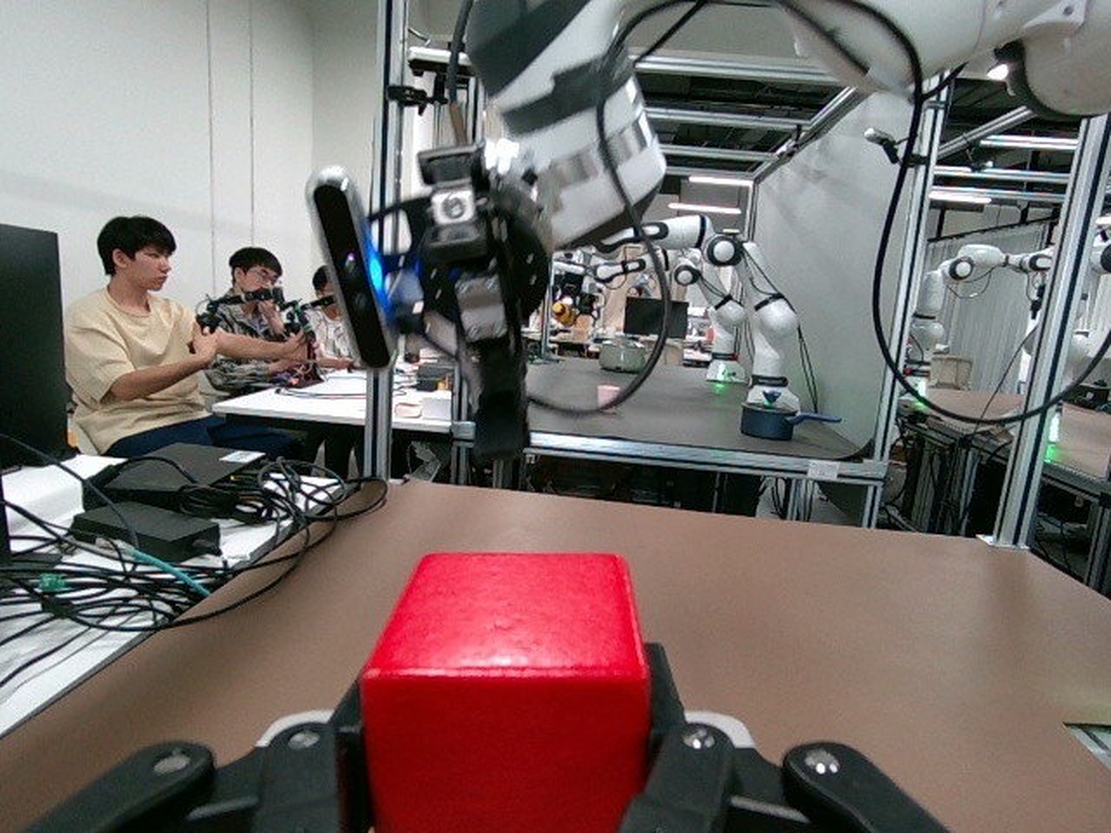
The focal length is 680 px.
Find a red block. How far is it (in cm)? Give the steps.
Location: (507, 719)
Edges: (361, 693), (648, 693)
Size in the image = 648 - 361 = 287 px
Real size ~ 5.4 cm
Depth = focal length * real size / size in the image = 680 * 5.4 / 287 = 12.8 cm
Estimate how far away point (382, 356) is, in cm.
46.8
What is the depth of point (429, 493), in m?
1.315
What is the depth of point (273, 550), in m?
0.957
